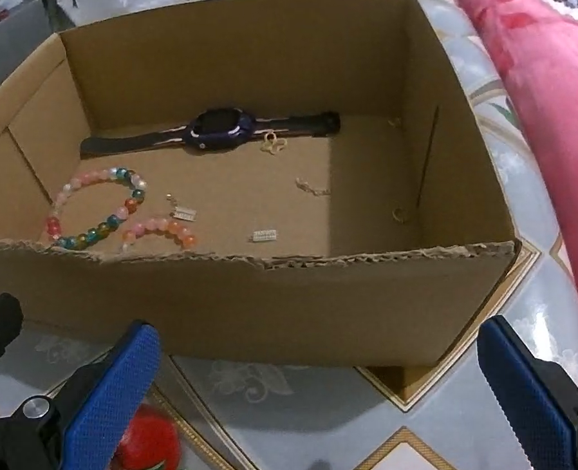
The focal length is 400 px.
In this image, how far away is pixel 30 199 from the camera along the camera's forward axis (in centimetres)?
24.8

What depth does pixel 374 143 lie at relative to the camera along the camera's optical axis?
277 mm

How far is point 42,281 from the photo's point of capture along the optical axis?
5.33 inches

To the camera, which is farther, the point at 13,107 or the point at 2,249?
the point at 13,107

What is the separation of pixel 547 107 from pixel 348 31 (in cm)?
17.5

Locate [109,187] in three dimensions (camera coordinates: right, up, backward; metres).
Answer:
(-0.138, 0.035, -0.281)

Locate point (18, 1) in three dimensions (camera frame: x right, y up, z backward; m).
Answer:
(-1.091, 0.887, -1.083)

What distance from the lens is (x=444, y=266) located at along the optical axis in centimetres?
10.0

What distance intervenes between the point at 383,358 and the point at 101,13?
192.8cm

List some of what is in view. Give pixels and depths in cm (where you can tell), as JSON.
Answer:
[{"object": "gold butterfly charm", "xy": [273, 141], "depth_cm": 28.5}, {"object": "smaller pink-orange bead bracelet", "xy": [159, 234]}, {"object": "open cardboard box", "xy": [214, 301], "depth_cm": 12.8}, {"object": "dark watch", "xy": [217, 129], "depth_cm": 28.5}, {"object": "multicoloured bead bracelet", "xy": [98, 214]}, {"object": "thin chain", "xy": [313, 190]}]

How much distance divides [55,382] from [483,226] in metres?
0.22

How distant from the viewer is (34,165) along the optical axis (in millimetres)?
249

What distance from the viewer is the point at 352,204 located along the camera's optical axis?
0.24 metres

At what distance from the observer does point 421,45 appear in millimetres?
205

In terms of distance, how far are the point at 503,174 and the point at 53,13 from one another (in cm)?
199.7

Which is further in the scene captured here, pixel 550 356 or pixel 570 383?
pixel 550 356

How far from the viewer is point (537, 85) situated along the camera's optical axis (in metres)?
0.28

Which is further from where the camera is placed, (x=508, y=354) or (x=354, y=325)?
(x=354, y=325)
